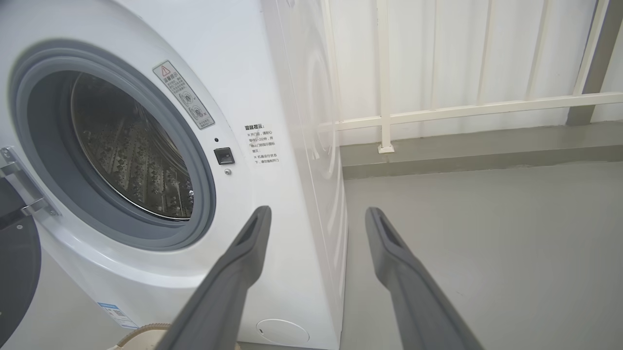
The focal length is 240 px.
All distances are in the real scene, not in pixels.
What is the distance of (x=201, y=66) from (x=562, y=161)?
4.338 feet

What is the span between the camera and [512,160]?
0.963 metres

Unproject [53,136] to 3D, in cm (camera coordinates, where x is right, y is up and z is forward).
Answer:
(-43.7, 9.6, 39.0)

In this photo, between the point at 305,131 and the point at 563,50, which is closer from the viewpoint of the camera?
the point at 305,131

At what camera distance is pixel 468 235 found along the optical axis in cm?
72.4

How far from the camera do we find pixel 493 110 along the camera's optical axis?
3.319 ft

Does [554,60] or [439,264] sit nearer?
[439,264]

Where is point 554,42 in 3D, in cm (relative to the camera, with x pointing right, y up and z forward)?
(96.6, 59.7, 87.7)

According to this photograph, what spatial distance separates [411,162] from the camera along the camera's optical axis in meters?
1.065

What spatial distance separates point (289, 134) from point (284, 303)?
31.0 cm

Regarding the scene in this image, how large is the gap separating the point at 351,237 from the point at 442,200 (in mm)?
390

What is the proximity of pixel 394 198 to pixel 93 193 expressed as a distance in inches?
36.21

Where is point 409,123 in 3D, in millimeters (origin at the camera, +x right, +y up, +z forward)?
(514, 360, 1229)

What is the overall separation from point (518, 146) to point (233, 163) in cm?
119.8

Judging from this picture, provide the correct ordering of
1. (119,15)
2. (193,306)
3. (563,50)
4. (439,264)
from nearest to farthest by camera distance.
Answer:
(193,306), (119,15), (439,264), (563,50)

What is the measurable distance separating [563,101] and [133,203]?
157.0 centimetres

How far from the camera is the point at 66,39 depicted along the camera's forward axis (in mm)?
263

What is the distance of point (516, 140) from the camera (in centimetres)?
103.0

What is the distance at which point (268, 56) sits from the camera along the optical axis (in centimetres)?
22.3

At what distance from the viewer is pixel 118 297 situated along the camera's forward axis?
1.738 feet

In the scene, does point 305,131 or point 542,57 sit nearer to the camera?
point 305,131

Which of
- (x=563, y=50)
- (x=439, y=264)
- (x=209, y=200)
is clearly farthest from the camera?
(x=563, y=50)

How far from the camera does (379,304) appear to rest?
1.936 feet
